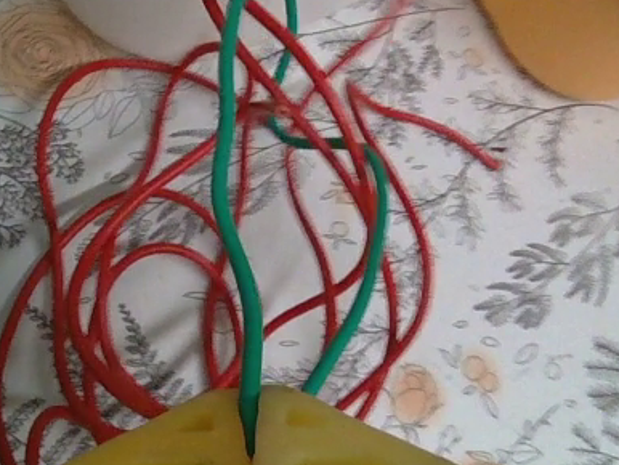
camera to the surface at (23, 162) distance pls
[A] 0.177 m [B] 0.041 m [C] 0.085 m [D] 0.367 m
A

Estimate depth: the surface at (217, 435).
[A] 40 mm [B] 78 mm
B

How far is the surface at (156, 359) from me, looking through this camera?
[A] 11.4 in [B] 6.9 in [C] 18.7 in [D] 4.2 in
B

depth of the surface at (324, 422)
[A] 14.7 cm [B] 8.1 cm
B

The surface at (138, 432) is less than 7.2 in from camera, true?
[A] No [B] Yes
B

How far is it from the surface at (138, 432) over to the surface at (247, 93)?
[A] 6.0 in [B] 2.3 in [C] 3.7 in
A

